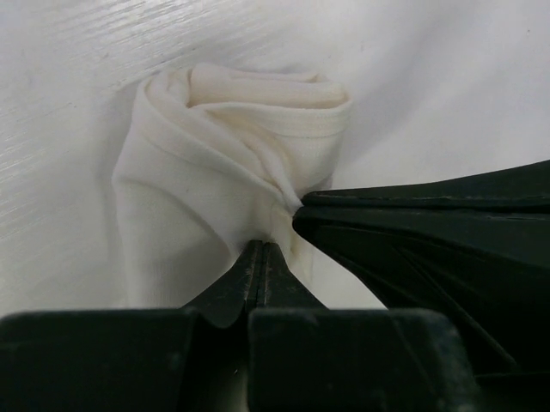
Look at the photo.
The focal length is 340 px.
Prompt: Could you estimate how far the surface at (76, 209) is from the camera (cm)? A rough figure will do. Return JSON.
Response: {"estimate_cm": 12}

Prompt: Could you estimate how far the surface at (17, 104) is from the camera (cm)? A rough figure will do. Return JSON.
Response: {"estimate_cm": 10}

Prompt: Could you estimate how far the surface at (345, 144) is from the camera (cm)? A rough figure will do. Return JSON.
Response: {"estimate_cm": 18}

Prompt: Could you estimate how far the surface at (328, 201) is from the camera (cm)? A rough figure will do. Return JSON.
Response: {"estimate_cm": 12}

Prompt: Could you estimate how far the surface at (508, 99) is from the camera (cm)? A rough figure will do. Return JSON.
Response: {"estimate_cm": 26}

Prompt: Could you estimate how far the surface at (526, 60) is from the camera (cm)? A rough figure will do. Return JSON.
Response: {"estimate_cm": 25}

